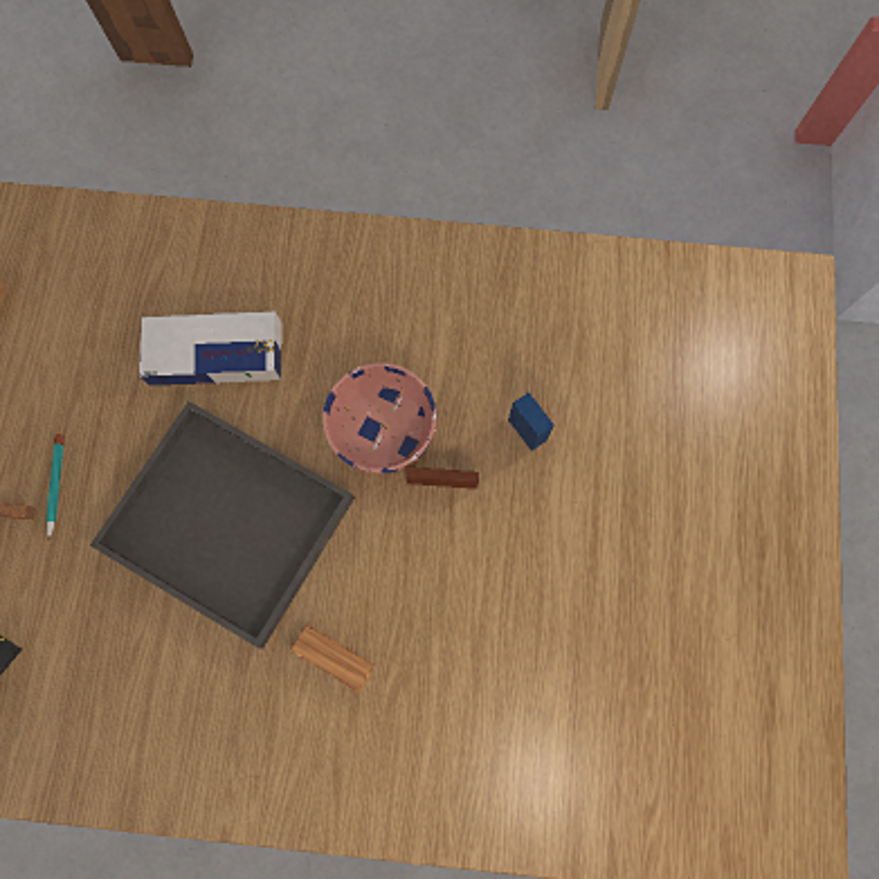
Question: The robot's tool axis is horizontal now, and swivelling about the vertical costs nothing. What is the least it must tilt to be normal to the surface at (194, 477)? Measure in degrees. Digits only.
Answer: 90

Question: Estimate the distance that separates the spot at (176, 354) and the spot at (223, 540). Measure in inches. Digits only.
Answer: 8.5

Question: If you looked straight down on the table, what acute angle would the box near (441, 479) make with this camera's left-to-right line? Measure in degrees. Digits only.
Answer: 5

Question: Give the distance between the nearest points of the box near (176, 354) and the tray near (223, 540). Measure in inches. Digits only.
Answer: 1.1

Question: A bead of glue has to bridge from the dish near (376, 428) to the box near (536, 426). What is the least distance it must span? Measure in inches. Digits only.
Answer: 3.2

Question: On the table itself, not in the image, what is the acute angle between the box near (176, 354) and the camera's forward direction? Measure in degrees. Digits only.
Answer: 89

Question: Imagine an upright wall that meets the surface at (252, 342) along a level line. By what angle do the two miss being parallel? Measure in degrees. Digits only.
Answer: 90

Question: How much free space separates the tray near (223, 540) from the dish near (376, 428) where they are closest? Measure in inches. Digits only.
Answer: 1.0

